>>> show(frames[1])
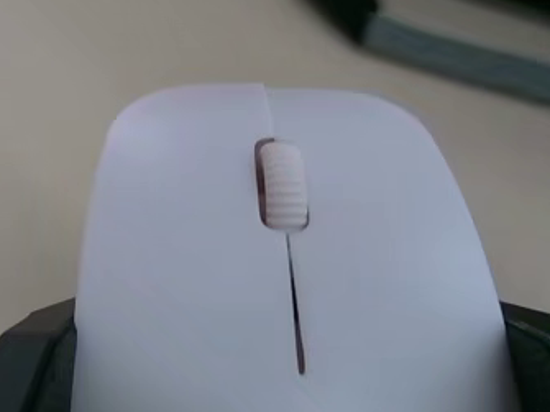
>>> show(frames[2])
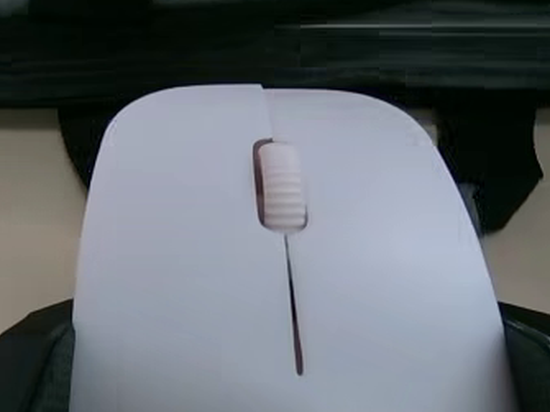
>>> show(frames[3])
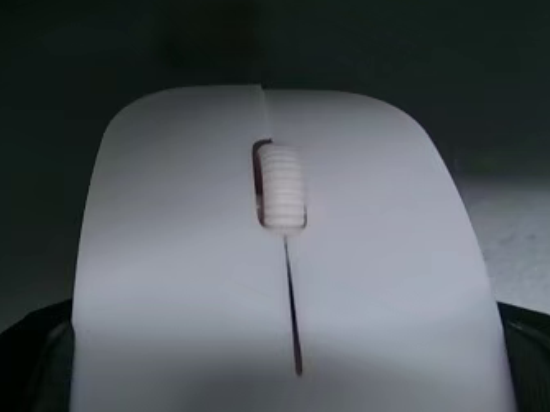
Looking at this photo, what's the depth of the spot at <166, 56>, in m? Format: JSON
{"result_m": 0.153}
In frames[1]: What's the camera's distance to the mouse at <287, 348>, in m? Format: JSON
{"result_m": 0.073}
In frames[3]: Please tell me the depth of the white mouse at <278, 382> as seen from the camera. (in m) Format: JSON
{"result_m": 0.076}
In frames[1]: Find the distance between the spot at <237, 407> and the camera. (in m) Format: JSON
{"result_m": 0.069}
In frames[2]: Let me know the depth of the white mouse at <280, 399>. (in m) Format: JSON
{"result_m": 0.071}
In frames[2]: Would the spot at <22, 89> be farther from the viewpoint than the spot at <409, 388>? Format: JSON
{"result": true}
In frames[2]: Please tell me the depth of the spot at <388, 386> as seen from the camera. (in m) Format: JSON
{"result_m": 0.074}
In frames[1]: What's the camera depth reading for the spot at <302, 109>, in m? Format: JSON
{"result_m": 0.102}
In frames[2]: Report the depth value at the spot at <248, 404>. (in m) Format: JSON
{"result_m": 0.071}
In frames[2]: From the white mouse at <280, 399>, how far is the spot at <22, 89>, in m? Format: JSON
{"result_m": 0.164}
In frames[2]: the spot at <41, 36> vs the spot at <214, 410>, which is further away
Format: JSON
{"result": "spot at <41, 36>"}
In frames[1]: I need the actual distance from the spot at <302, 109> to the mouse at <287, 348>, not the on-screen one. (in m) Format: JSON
{"result_m": 0.042}
